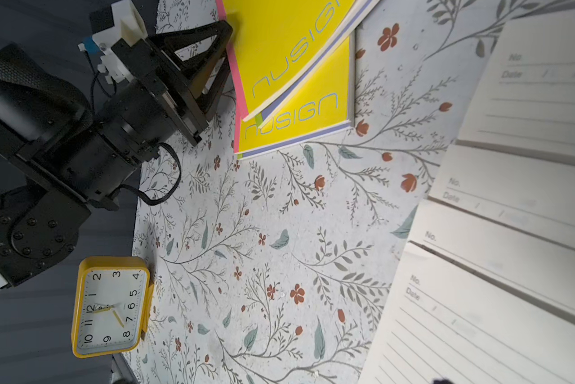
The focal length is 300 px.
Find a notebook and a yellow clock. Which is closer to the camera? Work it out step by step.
Notebook: pixel (557, 302), depth: about 14.1 cm
Yellow clock: pixel (114, 279), depth: about 48.1 cm
Depths: 14.1 < 48.1
Closer: notebook
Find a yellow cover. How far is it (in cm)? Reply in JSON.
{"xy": [314, 112], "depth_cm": 25.3}
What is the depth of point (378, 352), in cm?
20.7
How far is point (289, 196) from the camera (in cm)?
28.5
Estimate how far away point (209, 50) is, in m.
0.282
